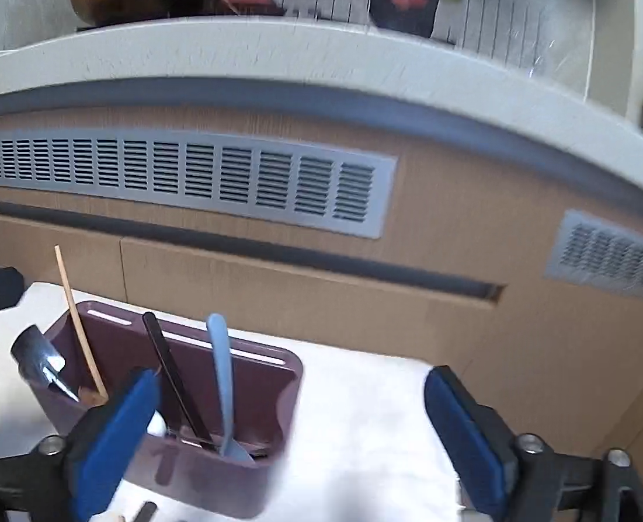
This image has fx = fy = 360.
Operator: Which one is more distant from the lens: the wooden chopstick at pixel (74,316) or the maroon utensil holder at pixel (211,480)?
(A) the wooden chopstick (B) the maroon utensil holder
Robot: A
Operator: Which has the larger distance to the camera, the grey vent grille at pixel (182,176) or the white cloth at pixel (381,456)?
(A) the grey vent grille (B) the white cloth
Robot: A
Operator: Camera-to-black handle at pixel (170,369) range?
(A) 222 mm (B) 110 mm (C) 54 mm
Robot: A
Operator: If I'm looking through this camera, how far away is the metal spoon at pixel (36,351)?
(A) 1586 mm (B) 371 mm (C) 767 mm (D) 179 mm
Robot: D
